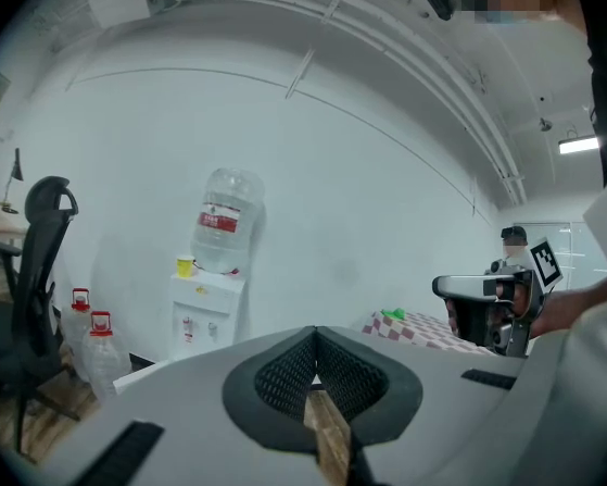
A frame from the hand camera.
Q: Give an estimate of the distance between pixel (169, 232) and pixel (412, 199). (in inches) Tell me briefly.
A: Looks like 67.6 in.
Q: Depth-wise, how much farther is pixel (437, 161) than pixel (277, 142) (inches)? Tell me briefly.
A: Approximately 15.4 in.
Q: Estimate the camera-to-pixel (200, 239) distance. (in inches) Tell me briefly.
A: It's 24.6 in away.
